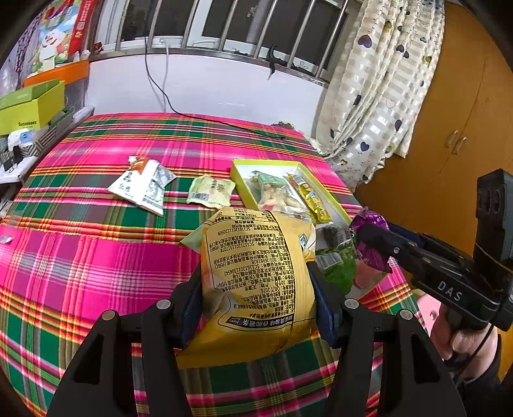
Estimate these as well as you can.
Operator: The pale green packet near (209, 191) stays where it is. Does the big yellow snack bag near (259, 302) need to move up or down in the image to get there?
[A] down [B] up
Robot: [B] up
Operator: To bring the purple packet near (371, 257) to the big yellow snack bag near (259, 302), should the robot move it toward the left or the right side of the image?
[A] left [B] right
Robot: [A] left
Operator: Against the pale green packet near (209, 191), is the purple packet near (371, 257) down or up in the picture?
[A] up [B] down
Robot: [B] down
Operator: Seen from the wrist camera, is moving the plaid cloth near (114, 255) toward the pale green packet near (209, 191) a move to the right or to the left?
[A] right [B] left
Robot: [A] right
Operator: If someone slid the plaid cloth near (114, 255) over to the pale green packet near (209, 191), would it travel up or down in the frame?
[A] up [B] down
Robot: [A] up
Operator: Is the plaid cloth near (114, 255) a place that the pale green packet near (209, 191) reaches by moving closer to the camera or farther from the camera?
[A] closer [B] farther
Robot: [A] closer
